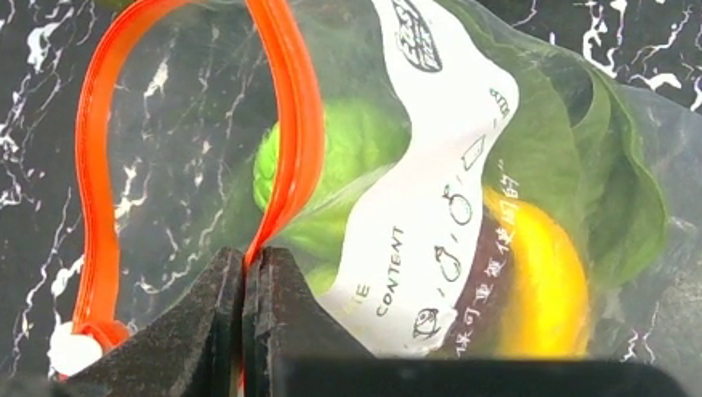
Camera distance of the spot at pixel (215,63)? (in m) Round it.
0.23 metres.
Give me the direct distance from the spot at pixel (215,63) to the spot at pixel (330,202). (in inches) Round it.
4 inches.
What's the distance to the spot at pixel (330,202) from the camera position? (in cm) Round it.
16 centimetres.
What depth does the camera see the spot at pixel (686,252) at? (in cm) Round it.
37 centimetres.
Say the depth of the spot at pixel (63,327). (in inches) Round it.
19 inches.
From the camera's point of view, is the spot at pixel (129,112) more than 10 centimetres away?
Yes.
